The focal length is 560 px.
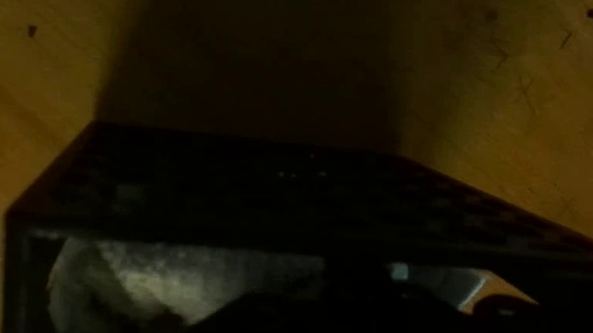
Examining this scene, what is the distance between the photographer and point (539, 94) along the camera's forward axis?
0.266 meters

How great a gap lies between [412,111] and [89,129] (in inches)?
5.39

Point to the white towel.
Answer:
(194,274)

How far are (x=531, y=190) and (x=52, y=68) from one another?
0.721ft

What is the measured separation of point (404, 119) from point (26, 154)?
16.0 cm

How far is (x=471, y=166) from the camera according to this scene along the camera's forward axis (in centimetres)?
26.7

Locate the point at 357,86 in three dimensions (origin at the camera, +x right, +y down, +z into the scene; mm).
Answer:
(25, -34, 246)

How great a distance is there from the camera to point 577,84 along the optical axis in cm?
27.0

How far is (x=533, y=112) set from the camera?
268 mm

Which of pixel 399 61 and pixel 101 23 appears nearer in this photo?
pixel 101 23

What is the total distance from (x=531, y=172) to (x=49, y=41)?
8.62 inches

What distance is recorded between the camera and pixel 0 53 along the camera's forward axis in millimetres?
210

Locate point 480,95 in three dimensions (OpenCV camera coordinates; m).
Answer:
(0.080, -0.031, 0.260)

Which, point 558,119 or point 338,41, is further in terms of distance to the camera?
point 558,119

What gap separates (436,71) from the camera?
0.253 metres

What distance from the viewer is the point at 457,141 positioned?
26.2cm

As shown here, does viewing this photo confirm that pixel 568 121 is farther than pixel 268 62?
Yes

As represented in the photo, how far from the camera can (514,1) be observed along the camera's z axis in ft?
0.834
